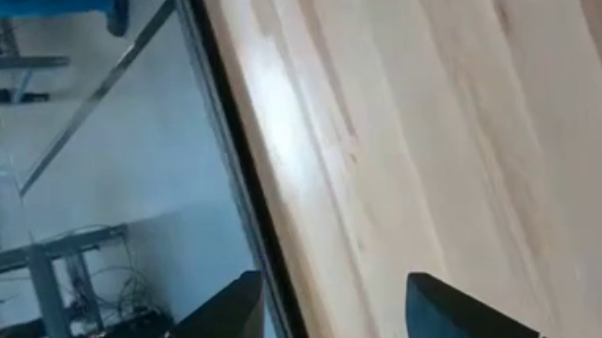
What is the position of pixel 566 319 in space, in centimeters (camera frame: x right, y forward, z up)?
(16.4, 30.9, -9.3)

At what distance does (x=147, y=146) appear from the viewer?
2739mm

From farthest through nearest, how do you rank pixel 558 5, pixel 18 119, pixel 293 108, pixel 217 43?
pixel 18 119, pixel 217 43, pixel 293 108, pixel 558 5

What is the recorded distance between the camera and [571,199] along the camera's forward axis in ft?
0.983

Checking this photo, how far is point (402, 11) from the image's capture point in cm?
37.0

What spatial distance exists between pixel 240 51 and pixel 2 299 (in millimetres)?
2870

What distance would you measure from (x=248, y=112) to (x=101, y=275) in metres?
3.031

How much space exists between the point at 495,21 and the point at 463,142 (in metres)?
0.078

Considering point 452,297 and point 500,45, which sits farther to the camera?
point 500,45

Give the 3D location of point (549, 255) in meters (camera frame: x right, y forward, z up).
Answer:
(0.153, 0.313, -0.053)

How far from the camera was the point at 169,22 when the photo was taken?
7.842 feet

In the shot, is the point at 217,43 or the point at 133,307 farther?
the point at 133,307

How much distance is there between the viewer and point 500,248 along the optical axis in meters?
0.337

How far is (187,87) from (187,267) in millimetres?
930

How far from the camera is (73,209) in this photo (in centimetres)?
374.0

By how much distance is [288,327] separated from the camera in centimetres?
50.2

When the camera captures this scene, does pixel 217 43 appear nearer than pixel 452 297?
No

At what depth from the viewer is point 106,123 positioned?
10.140 feet

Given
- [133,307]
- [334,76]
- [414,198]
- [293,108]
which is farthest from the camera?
[133,307]

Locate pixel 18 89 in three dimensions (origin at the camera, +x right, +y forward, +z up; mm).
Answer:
(-2016, 3658, 565)

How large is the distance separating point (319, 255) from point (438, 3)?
0.782 feet

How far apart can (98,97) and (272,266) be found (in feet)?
9.510

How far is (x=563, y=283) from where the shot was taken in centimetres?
30.9
